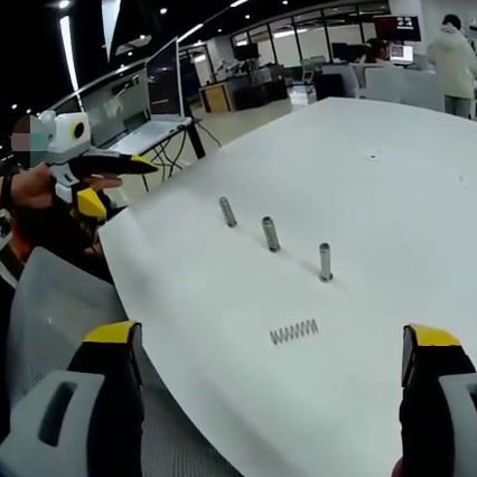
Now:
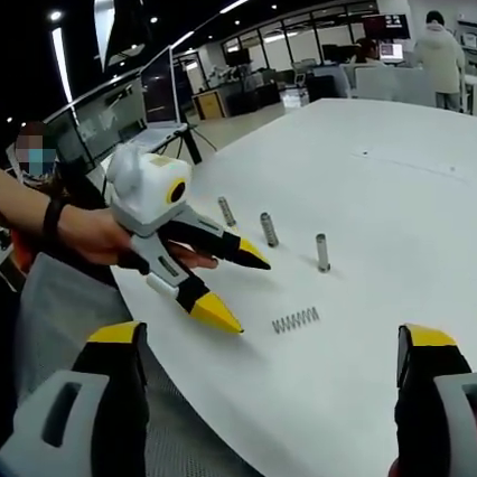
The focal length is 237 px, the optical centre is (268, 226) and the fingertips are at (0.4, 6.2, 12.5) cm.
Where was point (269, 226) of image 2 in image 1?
[271, 231]
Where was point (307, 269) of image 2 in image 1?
[308, 277]
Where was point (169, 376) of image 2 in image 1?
[163, 381]
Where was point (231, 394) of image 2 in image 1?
[227, 401]
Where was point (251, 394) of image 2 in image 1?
[246, 405]
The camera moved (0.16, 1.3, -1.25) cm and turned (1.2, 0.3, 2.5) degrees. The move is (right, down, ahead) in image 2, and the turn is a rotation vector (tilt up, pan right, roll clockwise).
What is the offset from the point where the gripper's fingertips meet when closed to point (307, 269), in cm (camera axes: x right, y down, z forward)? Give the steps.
In image 1: (308, 277)
Lens distortion: too large to triangulate
Depth by eye ≈ 31.2 cm
Right of the camera ≈ 5.2 cm
Down from the camera ≈ 5.8 cm
From the fingertips = (right, down, depth) - fingertips = (5.2, 5.8, 31.2) - (0.4, 6.2, 12.5) = (4.8, -0.4, 18.7) cm
Would closing now pinch that exact spot? no
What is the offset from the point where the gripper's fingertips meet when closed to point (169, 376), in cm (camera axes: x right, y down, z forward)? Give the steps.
In image 1: (163, 381)
Lens distortion: too large to triangulate
Depth by eye ≈ 23.1 cm
Right of the camera ≈ -12.2 cm
Down from the camera ≈ 18.6 cm
From the fingertips = (right, down, depth) - fingertips = (-12.2, 18.6, 23.1) - (0.4, 6.2, 12.5) = (-12.6, 12.4, 10.6) cm
Would closing now pinch that exact spot? no
